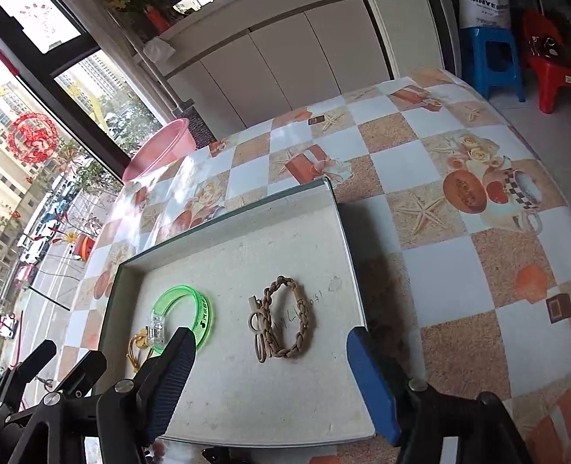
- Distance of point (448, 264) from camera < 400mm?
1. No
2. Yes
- 2. Yes
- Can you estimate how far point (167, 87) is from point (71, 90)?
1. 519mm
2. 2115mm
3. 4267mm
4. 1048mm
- 1. 519mm
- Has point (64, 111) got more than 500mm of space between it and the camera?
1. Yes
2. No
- 1. Yes
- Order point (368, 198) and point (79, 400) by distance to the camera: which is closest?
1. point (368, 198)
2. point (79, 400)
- 2. point (79, 400)
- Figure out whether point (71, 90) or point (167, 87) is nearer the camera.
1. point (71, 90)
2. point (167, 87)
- 1. point (71, 90)
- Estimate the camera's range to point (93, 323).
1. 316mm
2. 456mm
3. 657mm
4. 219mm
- 1. 316mm
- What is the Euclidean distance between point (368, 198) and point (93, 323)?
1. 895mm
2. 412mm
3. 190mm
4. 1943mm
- 2. 412mm
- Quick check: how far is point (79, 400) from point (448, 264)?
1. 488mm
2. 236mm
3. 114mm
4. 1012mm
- 2. 236mm
